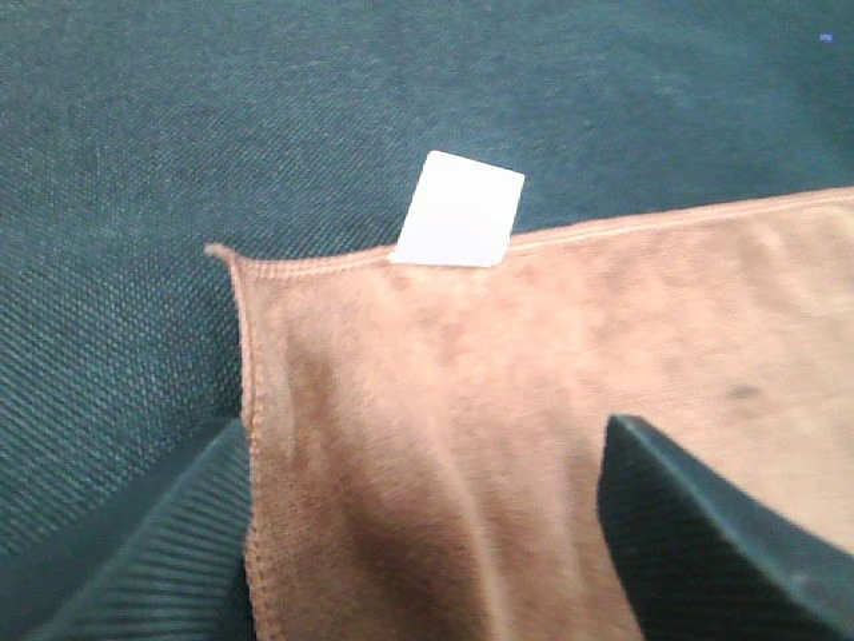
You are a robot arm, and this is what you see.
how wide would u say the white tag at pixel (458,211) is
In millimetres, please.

32 millimetres

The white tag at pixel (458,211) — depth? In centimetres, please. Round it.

20 centimetres

